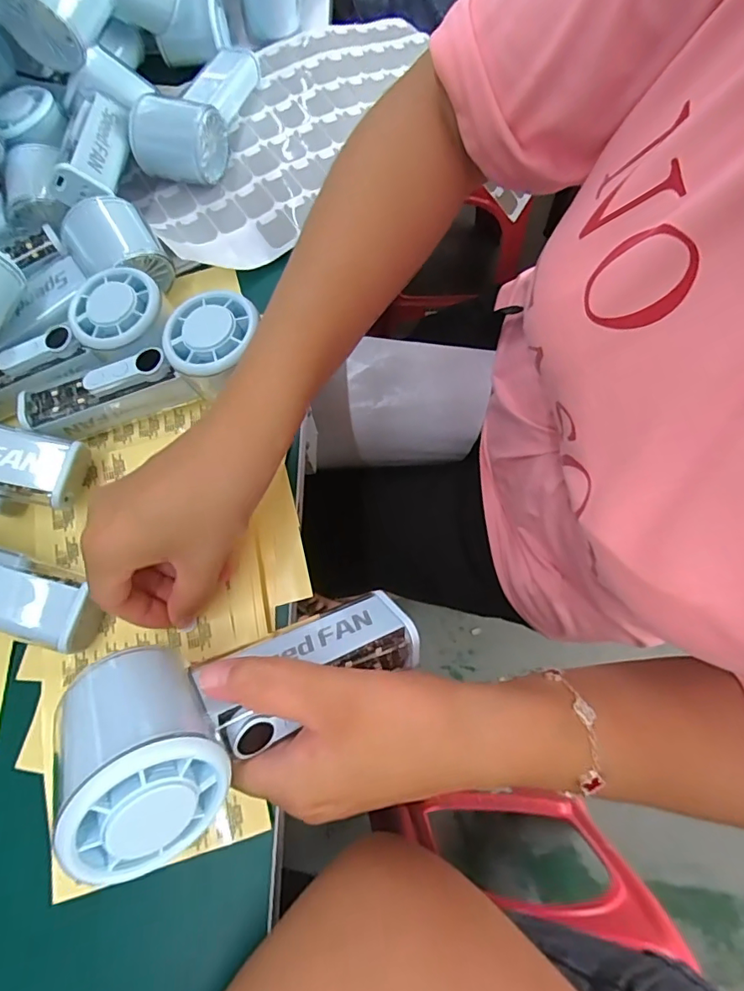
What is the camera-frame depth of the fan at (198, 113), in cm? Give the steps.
Opposite edges: (218, 53), (217, 183)
Physical size parallel to the image plane ≈ 10.8 cm
Size in pixels = √((218 - 217)² + (183 - 53)²) = 130 px
Focal length ≈ 490 px
Depth = focal length · physical size / size in pixels = 490 · 10.8 / 130 = 40.7 cm
